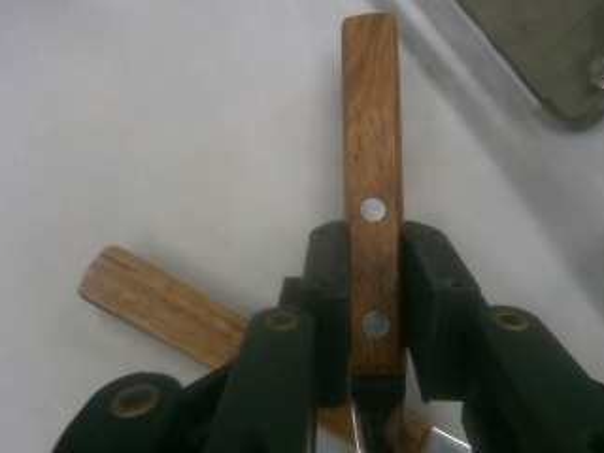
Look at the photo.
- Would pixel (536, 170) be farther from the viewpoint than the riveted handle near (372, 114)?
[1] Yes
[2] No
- [1]
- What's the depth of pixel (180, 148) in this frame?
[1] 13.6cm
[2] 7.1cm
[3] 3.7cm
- [1]
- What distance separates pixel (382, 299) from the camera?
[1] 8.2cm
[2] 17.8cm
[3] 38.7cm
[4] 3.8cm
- [1]
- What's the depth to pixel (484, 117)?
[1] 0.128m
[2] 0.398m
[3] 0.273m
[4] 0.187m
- [1]
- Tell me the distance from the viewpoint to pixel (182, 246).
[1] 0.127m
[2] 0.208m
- [1]
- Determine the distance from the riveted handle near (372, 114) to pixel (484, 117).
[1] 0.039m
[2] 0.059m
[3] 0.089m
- [2]
